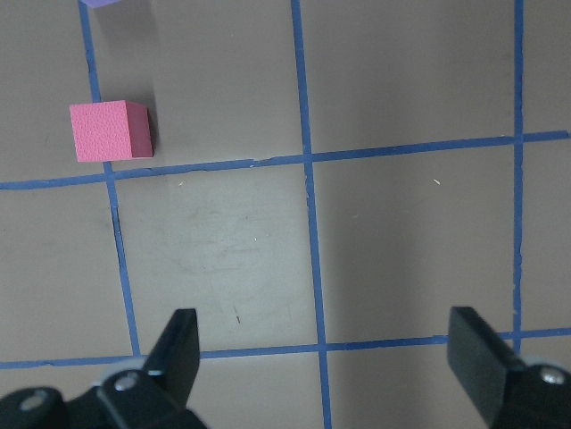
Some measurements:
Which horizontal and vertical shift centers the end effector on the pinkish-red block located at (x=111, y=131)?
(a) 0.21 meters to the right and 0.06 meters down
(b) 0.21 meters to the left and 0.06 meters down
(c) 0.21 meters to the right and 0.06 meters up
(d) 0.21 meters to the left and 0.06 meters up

(d)

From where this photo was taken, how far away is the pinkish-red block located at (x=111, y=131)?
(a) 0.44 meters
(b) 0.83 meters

(a)

